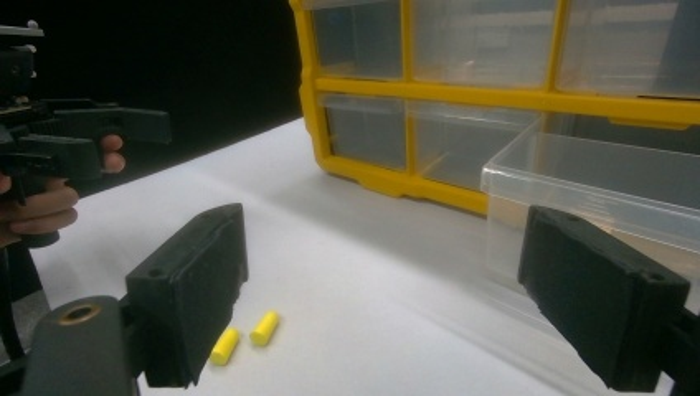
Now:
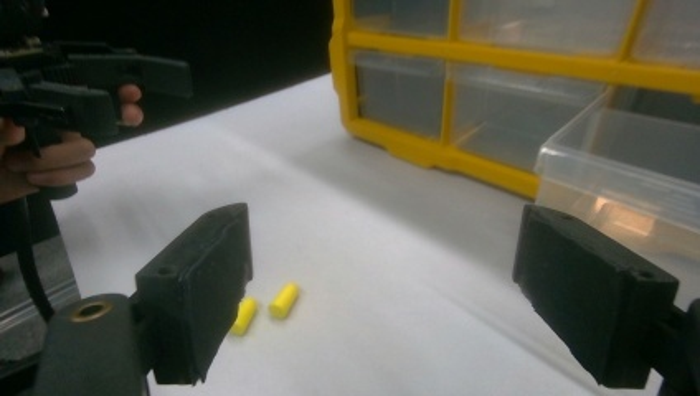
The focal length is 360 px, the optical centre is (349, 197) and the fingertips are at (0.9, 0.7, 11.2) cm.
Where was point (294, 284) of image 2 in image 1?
[274, 312]
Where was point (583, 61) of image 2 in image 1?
[518, 94]
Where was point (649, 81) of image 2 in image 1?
[573, 107]
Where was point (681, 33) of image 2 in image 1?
[597, 67]
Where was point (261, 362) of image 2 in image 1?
[244, 388]
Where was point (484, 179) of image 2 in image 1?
[450, 203]
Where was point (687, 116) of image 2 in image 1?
[615, 137]
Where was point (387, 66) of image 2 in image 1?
[353, 107]
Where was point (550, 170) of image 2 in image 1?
[496, 189]
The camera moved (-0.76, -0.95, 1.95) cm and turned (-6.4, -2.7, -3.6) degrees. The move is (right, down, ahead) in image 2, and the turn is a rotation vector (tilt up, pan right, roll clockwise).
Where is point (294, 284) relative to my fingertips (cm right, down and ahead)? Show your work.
Match in image 1: (274, 312)
Lens distortion: small
Corrected for the turn = (274, 312) rotated by (6.4, 2.7, 3.6) degrees = (288, 264)
Shift in y = 264 - 284 = -20 px
Pixels from centre = 264 - 197 = 67 px
Depth = (focal length * move down - pixels from centre * move ahead) / shift = (360 * (-0.95) - 67 * 1.95) / (-20) = (-342 - 130.65) / (-20) = -472.65 / (-20) = 23.6 cm
Right of the camera = (x - centre x) * depth / focal length = (294 - 349) * 23.6 / 360 = -3.6 cm
Down from the camera = (y - centre y) * depth / focal length = (284 - 197) * 23.6 / 360 = 5.7 cm
Offset = (right, down, depth) - fingertips = (-3.6, 5.7, 23.6) - (0.9, 0.7, 11.2) = (-4.5, 5.0, 12.4) cm
Between the fingers? no
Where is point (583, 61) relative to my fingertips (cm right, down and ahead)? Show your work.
Match in image 1: (518, 94)
Lens distortion: small
Corrected for the turn = (518, 94) rotated by (6.4, 2.7, 3.6) degrees = (554, 58)
Shift in x = 554 - 583 = -29 px
Pixels from centre = 554 - 349 = 205 px
Depth = (focal length * move right - pixels from centre * move ahead) / shift = (360 * (-0.76) - 205 * 1.95) / (-29) = (-273.6 - 399.75) / (-29) = -673.35 / (-29) = 23.2 cm
Right of the camera: about 15.3 cm
Down from the camera: about -8.9 cm
Offset = (right, down, depth) - fingertips = (15.3, -8.9, 23.2) - (0.9, 0.7, 11.2) = (14.4, -9.6, 12.0) cm
Between the fingers? no
